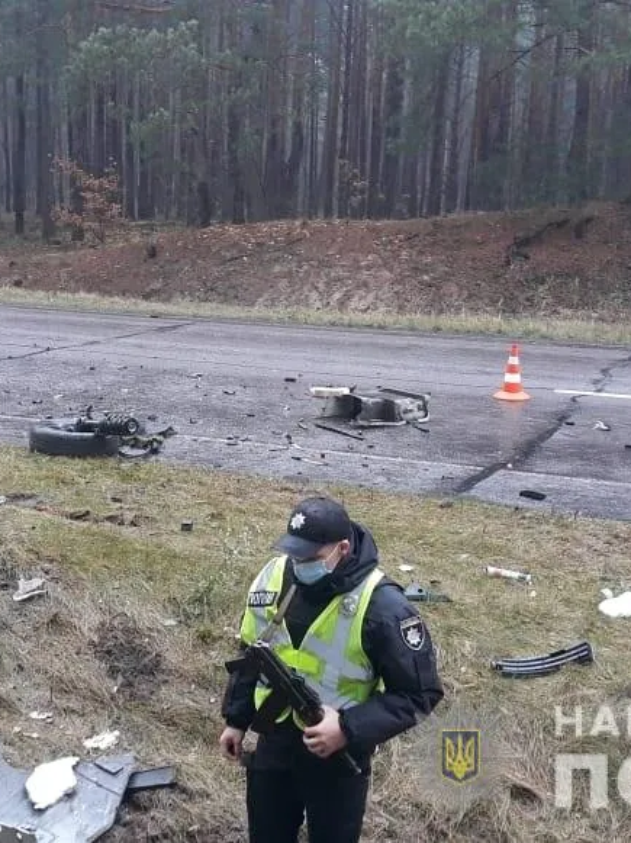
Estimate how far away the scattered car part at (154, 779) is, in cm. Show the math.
Endpoints: (128, 782), (176, 775)
Actual span ≈ 19.6 cm
Span in pixels = √((176 - 128)² + (782 - 775)²) = 49 px
Focal length ≈ 1140 px
Depth = focal length · actual span / span in pixels = 1140 · 19.6 / 49 = 456.0 cm
